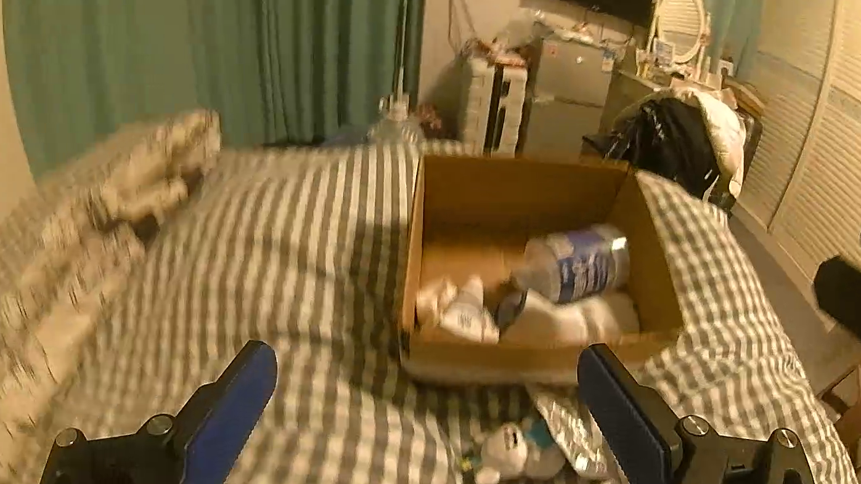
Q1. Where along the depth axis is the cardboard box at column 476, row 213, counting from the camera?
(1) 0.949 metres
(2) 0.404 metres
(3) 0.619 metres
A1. (2) 0.404 metres

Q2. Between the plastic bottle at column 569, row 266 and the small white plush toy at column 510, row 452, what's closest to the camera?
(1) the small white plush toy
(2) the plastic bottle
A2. (1) the small white plush toy

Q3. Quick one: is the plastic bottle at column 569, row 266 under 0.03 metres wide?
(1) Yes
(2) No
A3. (2) No

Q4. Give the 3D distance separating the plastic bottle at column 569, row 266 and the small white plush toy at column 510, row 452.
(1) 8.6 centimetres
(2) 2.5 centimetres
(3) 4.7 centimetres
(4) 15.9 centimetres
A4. (4) 15.9 centimetres

